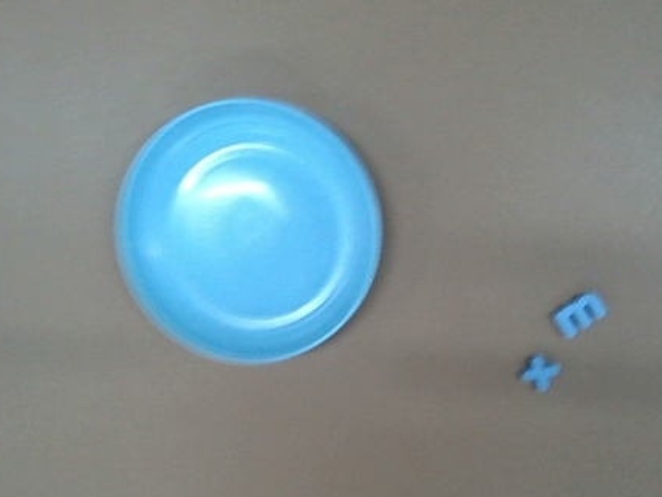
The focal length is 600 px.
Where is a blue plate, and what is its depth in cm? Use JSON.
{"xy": [249, 229], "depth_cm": 47.1}
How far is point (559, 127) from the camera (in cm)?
45.7
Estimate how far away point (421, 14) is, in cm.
44.1
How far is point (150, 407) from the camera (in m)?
0.514
